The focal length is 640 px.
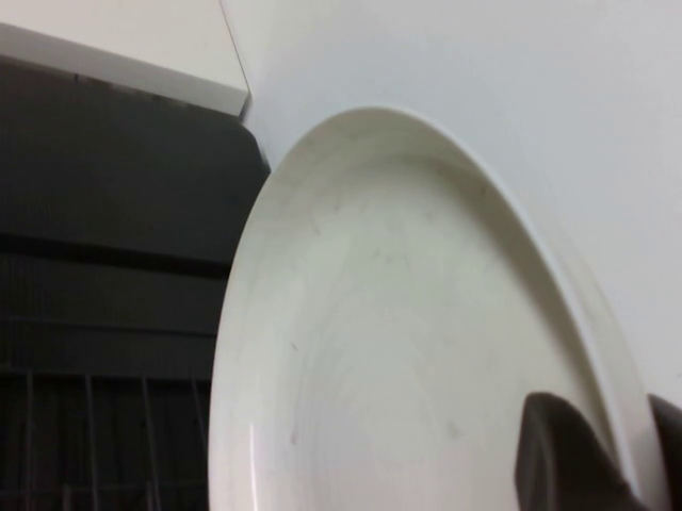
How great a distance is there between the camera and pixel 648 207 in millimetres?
308

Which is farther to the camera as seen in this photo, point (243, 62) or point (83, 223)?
point (243, 62)

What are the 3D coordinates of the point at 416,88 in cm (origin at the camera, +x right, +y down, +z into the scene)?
(5.6, -13.1, 47.0)

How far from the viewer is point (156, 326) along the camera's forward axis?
1.290 feet

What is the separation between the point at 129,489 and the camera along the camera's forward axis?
1.013 feet

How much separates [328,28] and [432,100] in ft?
0.617

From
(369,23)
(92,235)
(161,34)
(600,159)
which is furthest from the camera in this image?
(161,34)

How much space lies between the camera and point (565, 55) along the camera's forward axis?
0.357 m

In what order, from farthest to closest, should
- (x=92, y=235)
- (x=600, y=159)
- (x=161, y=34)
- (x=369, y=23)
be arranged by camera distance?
(x=161, y=34) > (x=369, y=23) > (x=92, y=235) > (x=600, y=159)

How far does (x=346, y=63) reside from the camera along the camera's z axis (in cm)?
55.8

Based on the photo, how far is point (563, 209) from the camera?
349 mm

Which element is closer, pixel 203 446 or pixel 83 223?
pixel 203 446

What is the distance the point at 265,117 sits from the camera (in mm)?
697

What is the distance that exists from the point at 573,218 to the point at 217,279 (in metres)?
0.234

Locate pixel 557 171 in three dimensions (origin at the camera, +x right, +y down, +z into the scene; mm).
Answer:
(120, -53, 355)

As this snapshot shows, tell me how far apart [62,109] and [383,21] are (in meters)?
0.257

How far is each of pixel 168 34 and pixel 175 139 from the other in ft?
0.876

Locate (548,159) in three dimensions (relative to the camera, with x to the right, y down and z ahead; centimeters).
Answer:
(11.6, -6.1, 36.1)

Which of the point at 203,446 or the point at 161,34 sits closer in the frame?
the point at 203,446

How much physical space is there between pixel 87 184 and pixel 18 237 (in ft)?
0.233

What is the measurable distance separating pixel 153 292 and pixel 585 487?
0.358 metres

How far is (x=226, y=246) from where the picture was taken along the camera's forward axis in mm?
467

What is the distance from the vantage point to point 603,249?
326mm
